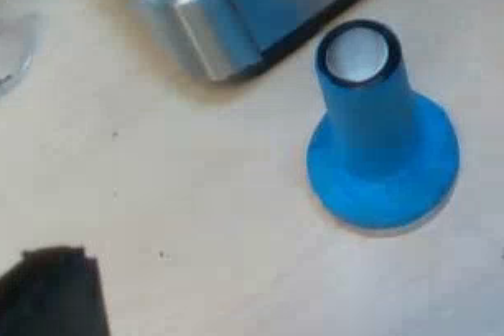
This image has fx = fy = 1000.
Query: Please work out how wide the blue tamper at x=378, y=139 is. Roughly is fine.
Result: 45 mm
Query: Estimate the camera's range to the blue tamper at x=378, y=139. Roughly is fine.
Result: 297 mm
